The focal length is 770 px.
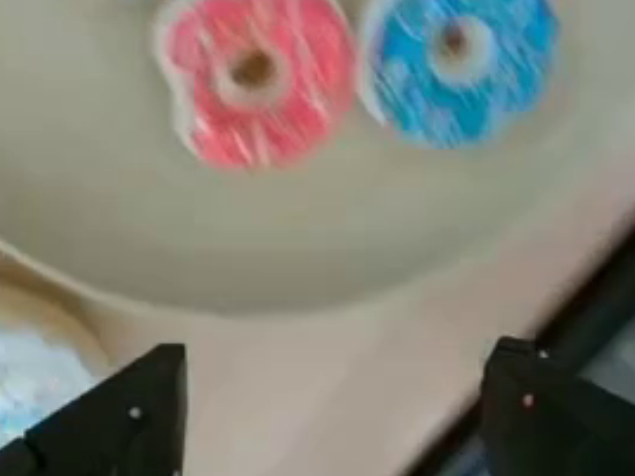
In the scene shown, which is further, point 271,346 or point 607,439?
point 271,346

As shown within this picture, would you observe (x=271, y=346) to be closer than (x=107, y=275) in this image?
No

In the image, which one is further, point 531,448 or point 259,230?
point 259,230

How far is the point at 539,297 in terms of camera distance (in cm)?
25.6

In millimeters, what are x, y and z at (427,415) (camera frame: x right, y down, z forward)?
(37, 60, 266)

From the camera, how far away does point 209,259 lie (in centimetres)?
19.9

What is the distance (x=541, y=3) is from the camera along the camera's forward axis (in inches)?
7.23

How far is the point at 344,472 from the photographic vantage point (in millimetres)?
267

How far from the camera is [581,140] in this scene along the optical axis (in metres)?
0.21

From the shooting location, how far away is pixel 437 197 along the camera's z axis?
0.21 metres

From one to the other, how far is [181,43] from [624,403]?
12.1 centimetres

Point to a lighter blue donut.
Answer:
[458, 41]

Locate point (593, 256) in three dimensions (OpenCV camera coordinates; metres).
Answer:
(0.087, 0.006, 0.255)

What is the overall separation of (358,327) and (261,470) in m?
0.06

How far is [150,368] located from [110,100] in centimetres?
10.4

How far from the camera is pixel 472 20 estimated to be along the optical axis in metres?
0.18

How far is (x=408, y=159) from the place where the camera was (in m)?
0.21

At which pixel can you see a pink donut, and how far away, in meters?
[254,65], 0.178 meters

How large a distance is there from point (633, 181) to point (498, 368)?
0.17m
